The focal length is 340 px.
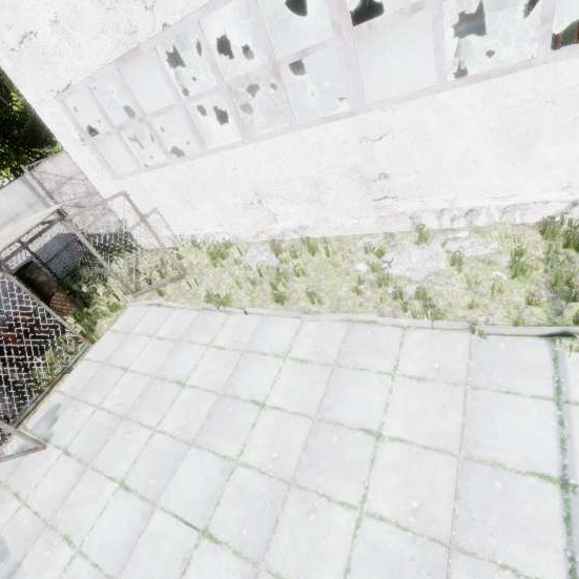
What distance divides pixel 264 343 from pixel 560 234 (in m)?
5.74

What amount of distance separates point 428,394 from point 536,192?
4298 mm

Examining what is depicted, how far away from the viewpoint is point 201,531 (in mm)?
4582

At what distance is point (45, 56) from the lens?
8206 mm

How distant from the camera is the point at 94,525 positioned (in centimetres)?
518

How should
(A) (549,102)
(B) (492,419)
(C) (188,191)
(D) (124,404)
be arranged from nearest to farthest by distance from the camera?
(B) (492,419) < (A) (549,102) < (D) (124,404) < (C) (188,191)

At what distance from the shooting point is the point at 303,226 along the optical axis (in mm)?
8962

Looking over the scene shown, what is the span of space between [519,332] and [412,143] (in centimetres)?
381

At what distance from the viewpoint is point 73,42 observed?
766cm

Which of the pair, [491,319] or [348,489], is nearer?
[348,489]

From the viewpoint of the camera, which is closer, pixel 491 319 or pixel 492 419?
pixel 492 419

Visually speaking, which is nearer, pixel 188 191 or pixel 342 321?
pixel 342 321

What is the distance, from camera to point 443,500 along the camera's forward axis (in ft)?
13.0

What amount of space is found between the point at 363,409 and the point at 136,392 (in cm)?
492

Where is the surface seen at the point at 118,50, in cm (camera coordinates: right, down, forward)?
(-377, -523, 739)

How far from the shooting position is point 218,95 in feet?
52.4

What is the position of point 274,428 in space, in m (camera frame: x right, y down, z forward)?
(-0.25, 2.25, 5.37)

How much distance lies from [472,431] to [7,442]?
9.54 m

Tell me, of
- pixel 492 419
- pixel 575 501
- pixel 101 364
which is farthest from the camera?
pixel 101 364

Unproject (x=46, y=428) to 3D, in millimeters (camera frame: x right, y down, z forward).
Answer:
(-5528, 3158, 7292)

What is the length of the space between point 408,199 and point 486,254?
1903 millimetres

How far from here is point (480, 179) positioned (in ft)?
21.4

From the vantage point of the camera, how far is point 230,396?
20.2 ft
